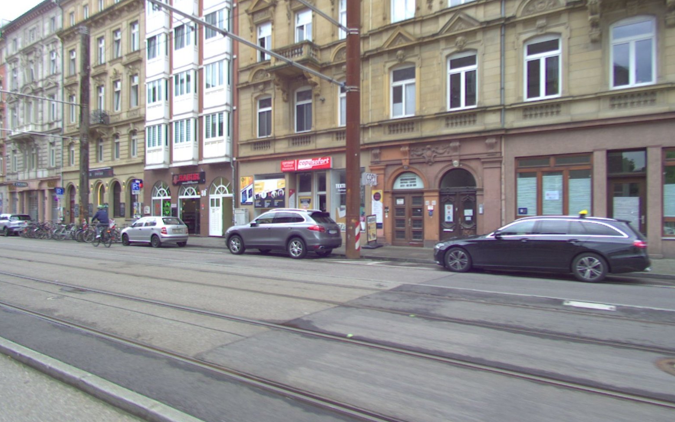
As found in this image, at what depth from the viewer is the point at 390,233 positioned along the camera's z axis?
60.1ft

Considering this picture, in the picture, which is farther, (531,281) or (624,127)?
(624,127)

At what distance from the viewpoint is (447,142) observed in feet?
55.3

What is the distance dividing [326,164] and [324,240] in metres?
5.92

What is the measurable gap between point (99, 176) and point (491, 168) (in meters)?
27.8

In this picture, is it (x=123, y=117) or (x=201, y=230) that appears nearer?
(x=201, y=230)

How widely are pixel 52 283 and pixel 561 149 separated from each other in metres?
15.2

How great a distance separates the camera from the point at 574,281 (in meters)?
10.4

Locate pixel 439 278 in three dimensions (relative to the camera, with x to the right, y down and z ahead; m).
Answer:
(2.39, 1.53, 10.36)

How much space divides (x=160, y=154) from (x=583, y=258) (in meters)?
23.7

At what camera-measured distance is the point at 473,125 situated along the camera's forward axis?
53.6ft

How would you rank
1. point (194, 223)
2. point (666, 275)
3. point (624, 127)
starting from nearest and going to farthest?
point (666, 275)
point (624, 127)
point (194, 223)

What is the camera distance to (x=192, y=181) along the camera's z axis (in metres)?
25.3

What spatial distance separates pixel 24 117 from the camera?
1513 inches

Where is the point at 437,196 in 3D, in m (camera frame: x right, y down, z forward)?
(3.92, -0.54, 17.20)

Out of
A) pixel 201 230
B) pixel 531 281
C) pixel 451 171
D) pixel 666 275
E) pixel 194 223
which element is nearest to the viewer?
pixel 531 281

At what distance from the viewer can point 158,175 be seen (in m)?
27.2

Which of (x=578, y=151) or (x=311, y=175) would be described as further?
(x=311, y=175)

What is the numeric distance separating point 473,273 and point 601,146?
673 cm

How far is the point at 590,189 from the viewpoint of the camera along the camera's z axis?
14.6 metres

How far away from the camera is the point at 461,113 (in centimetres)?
1653

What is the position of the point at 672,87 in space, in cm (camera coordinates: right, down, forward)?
(995, -358, 1341)

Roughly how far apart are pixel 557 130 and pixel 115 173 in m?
27.7
